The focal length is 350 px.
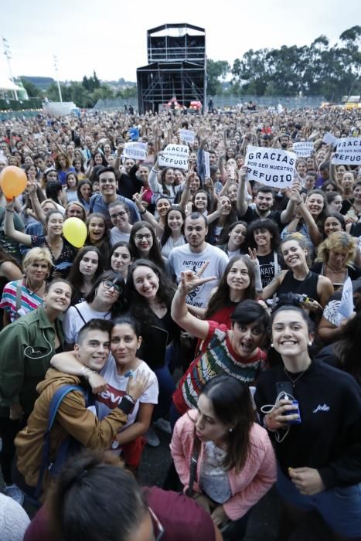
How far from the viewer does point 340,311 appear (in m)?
2.23

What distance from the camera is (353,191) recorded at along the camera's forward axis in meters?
5.07

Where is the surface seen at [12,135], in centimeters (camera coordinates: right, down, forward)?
(-615, -495, 1286)

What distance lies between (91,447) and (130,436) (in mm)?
355

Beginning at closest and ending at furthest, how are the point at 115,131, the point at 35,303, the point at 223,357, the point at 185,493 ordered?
the point at 185,493
the point at 223,357
the point at 35,303
the point at 115,131

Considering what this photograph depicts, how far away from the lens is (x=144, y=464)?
296 centimetres

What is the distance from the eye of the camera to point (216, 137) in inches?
559

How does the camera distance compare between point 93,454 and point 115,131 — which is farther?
point 115,131

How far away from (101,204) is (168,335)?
2.71 metres

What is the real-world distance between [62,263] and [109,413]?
7.07 ft

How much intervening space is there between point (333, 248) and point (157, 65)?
122 ft

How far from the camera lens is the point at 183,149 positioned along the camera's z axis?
6.48 m

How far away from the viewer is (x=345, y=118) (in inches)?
874

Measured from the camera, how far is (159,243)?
4.25m

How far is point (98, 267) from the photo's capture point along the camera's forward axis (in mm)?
3391

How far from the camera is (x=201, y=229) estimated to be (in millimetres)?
3580

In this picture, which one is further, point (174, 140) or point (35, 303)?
point (174, 140)

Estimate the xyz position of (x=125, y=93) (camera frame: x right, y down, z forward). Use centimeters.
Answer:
(-1112, -3578, 7100)

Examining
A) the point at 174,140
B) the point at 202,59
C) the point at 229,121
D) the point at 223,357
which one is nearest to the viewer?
the point at 223,357

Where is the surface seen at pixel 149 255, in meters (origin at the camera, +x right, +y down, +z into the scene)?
(-0.33, -0.16, 3.74)

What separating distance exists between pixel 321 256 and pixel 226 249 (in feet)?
3.91

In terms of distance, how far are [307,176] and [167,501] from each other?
6.05m

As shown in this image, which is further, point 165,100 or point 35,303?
point 165,100
